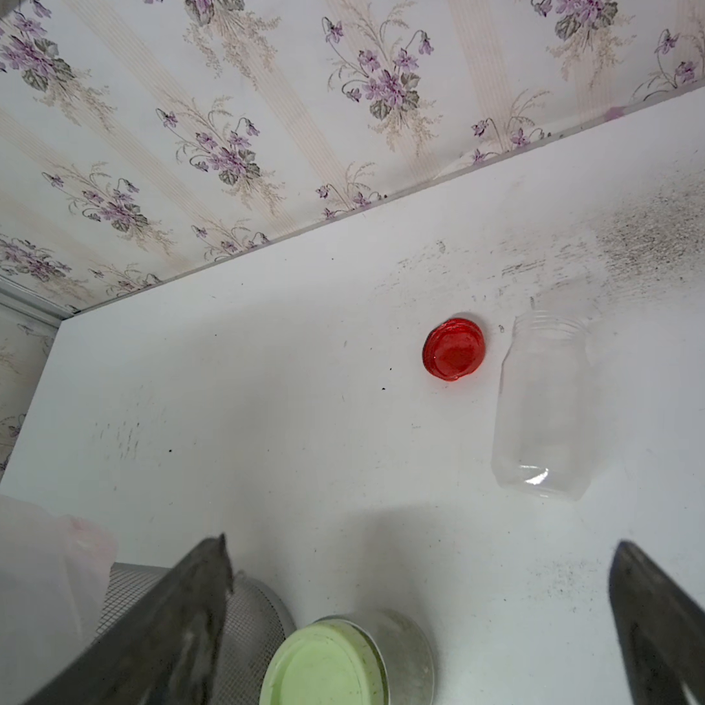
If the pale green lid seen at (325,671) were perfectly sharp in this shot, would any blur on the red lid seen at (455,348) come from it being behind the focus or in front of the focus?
Behind the focus.
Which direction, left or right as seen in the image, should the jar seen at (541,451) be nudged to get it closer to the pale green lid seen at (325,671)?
Left.
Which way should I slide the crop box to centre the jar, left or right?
Right.
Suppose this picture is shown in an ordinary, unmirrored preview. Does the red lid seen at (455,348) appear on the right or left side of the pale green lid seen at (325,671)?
Right.
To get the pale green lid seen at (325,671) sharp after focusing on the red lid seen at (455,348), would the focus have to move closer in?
Yes.
